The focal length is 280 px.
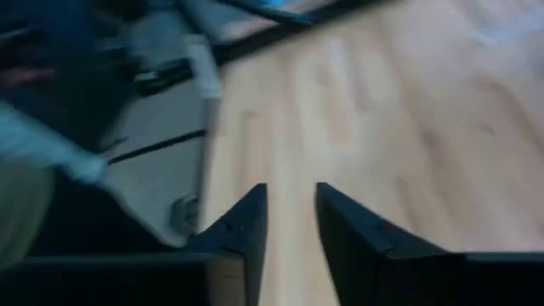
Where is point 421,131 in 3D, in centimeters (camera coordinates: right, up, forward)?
(21.1, 2.8, 38.7)

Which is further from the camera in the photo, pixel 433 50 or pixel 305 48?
pixel 305 48

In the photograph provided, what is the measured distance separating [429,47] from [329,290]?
1.337ft

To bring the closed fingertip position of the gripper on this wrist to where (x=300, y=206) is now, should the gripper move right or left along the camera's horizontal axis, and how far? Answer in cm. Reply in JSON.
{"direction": "right", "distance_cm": 3.3}

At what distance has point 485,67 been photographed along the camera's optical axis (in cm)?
39.5

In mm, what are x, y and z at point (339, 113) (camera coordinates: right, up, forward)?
(114, 63, 461)

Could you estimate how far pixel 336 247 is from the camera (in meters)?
0.083

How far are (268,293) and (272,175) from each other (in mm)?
174

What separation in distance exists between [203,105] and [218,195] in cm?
24.6

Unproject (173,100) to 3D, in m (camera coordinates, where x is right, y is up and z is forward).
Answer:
(-0.244, 0.128, 0.697)

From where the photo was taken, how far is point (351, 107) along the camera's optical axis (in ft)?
1.499

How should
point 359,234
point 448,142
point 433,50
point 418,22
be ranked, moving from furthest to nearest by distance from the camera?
point 418,22
point 433,50
point 448,142
point 359,234

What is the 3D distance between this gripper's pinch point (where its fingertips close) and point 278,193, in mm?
326

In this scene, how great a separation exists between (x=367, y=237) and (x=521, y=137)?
388mm

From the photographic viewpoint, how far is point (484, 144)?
0.344 metres

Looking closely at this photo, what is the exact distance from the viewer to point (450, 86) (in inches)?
15.82

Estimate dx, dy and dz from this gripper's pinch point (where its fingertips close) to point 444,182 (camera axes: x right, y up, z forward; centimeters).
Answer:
(20.6, -2.0, 23.2)

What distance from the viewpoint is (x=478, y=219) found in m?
0.307

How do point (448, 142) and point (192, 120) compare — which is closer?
point (448, 142)

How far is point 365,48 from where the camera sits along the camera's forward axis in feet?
1.674

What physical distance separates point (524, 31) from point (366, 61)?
21.8 cm

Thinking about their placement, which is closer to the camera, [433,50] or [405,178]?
[405,178]

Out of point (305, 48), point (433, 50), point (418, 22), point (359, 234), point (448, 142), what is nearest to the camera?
point (359, 234)

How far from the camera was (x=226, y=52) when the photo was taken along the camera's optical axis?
2.257 ft

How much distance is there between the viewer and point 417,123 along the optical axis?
0.394 m

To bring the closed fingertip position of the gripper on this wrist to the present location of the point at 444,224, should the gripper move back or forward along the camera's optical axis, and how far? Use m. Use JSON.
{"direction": "forward", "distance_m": 0.209}

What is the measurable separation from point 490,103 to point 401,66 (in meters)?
0.141
